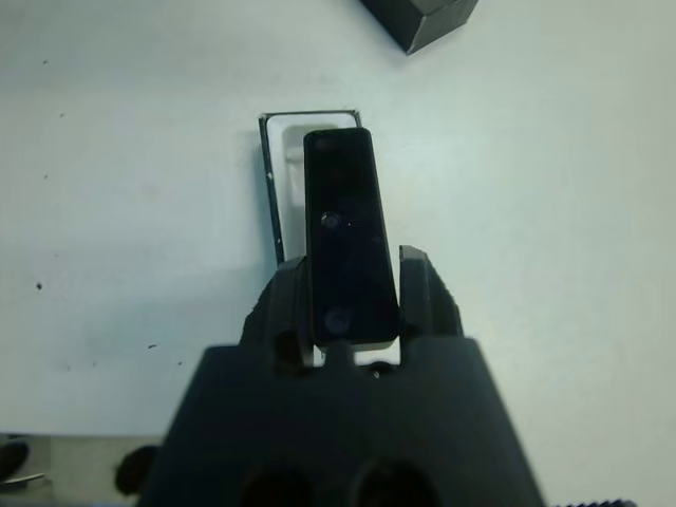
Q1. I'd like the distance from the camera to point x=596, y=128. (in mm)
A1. 206 mm

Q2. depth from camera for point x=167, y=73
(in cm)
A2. 16.9 cm

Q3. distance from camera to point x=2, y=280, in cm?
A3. 14.2 cm

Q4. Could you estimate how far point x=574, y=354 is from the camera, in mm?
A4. 177 mm

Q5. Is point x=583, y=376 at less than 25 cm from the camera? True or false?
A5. true

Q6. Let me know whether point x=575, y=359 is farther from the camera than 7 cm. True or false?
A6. true

